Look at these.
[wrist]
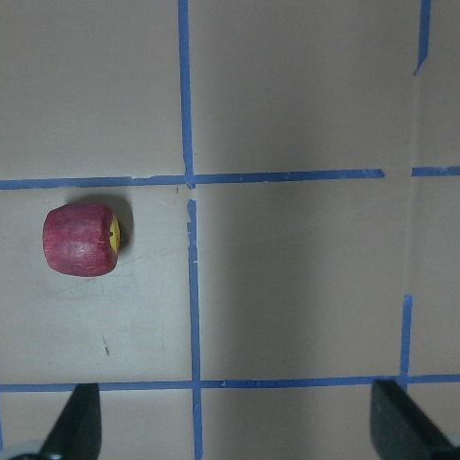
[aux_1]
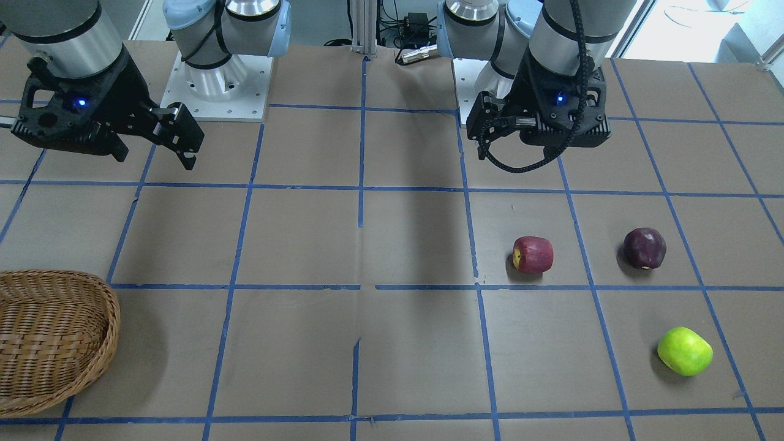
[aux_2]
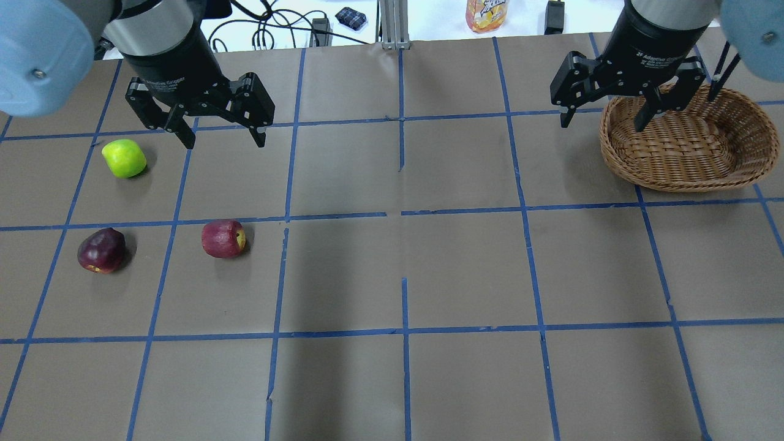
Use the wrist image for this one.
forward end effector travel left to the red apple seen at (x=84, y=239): 26.6 cm
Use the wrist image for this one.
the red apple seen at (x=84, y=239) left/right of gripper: left
